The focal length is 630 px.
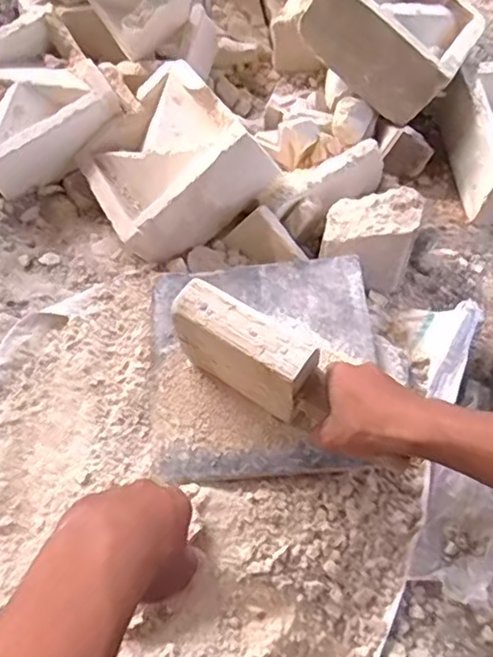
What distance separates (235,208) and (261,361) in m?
0.300

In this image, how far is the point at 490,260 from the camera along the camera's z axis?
830mm

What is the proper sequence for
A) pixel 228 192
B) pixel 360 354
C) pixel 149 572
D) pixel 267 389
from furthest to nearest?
pixel 228 192, pixel 360 354, pixel 267 389, pixel 149 572

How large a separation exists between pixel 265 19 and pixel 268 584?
0.854 meters

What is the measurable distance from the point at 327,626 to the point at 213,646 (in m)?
0.110

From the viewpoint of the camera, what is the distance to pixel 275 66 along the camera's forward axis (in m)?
1.009

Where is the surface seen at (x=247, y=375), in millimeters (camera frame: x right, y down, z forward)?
(1, 44, 596)

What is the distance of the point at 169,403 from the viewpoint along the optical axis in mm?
665

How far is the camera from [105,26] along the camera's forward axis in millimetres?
904

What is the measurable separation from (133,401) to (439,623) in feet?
1.244

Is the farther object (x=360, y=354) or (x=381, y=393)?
(x=360, y=354)

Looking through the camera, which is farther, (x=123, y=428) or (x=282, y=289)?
(x=282, y=289)

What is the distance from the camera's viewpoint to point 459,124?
86.3 centimetres

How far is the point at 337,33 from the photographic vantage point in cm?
80.8

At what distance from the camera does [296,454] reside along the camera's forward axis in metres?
0.630

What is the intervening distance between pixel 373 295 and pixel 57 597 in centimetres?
59.1

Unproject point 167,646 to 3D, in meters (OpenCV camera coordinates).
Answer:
(-0.071, 0.285, 0.563)

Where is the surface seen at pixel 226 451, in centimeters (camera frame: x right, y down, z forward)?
(-2.1, 12.4, 63.7)

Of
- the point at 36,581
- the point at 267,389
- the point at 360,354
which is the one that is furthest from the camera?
the point at 360,354

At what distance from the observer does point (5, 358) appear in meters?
0.721

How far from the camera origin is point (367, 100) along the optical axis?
859 millimetres

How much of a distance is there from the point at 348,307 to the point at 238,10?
596 mm

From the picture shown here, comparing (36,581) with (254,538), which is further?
(254,538)
